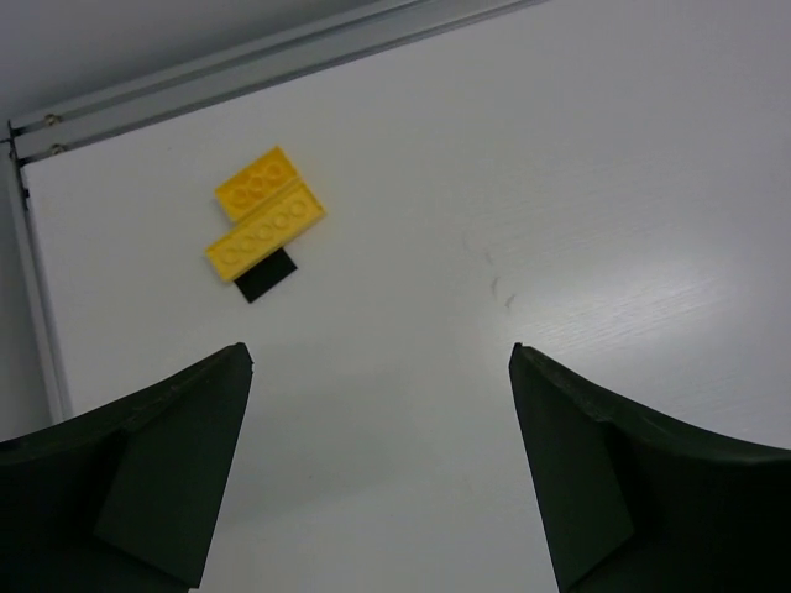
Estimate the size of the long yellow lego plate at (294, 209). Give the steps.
Actual size: about 9.4 cm
Edges: (214, 267), (313, 197)
Size in the image = sqrt((313 - 214)^2 + (267 - 197)^2) = 121 px
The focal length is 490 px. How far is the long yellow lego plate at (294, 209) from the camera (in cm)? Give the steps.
Depth = focal length * actual size / size in the image = 490 * 9.4 / 121 = 38.1 cm
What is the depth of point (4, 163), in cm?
40.7
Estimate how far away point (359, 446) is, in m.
0.364
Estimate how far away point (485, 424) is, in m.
0.360
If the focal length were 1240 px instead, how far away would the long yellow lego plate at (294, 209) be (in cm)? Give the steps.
Depth = focal length * actual size / size in the image = 1240 * 9.4 / 121 = 96.3 cm
